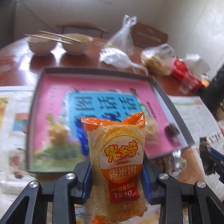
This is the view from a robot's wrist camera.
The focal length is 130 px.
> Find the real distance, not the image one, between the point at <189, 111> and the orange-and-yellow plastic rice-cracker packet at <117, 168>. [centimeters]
38.9 cm
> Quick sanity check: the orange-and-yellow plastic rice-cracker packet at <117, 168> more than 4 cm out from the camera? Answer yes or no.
yes
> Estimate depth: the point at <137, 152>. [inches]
3.5 in
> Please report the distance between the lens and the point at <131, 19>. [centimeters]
38.3 cm
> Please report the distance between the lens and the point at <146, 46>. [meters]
1.142 m
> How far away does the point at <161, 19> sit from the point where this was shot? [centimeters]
109.4 cm
